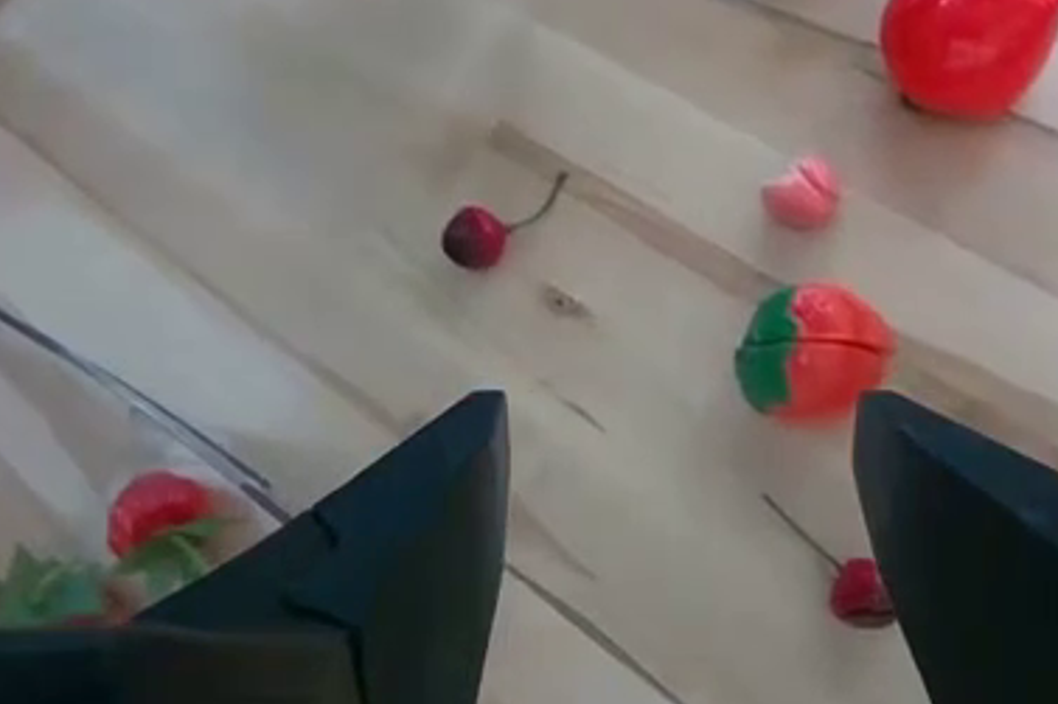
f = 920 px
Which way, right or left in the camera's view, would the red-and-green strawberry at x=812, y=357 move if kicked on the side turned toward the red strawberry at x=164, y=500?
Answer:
right
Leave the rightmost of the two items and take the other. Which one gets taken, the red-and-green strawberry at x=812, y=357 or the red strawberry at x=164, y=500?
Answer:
the red strawberry
